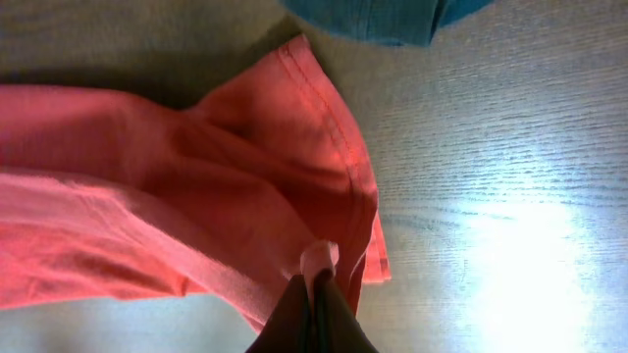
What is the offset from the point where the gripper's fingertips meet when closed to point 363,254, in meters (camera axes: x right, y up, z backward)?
(0.031, -0.012, -0.095)

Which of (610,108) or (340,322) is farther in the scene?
(610,108)

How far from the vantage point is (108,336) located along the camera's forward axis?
0.345 m

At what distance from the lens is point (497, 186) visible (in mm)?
184

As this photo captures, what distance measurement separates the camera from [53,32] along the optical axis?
7.26 inches

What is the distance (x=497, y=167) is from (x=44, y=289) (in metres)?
0.403

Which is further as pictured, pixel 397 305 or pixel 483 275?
pixel 397 305

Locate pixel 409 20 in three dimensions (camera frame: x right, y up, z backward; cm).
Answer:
(3.2, 5.0, -10.3)

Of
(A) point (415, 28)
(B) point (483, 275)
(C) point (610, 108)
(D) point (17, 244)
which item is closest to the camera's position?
(A) point (415, 28)

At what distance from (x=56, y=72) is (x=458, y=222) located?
0.268 meters

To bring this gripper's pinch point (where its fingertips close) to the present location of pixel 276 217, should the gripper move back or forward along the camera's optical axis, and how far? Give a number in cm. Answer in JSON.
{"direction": "forward", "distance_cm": 9.1}

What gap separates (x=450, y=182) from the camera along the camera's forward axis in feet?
0.617

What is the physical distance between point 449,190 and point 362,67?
0.296 feet

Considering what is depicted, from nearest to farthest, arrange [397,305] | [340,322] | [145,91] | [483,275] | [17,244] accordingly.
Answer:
[340,322] < [145,91] < [483,275] < [397,305] < [17,244]

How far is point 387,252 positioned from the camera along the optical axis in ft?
0.727

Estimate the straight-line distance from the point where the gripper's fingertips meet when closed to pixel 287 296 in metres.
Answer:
0.019

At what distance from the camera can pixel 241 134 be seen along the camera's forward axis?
0.615 feet

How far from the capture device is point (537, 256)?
0.202m

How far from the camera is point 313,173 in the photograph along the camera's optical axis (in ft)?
0.619

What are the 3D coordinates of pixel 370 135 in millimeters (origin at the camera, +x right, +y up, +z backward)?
(34, 23, -182)

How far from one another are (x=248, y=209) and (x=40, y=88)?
0.152 metres

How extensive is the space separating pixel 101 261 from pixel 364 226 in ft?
0.744

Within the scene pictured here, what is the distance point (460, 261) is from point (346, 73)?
147mm

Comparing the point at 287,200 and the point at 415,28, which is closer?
the point at 415,28

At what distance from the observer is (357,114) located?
0.177 m

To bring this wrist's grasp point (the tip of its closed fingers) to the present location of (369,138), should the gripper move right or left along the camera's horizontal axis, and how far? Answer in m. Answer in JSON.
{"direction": "right", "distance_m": 0.034}

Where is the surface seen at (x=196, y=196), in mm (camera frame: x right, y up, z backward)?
(-70, -13, -193)
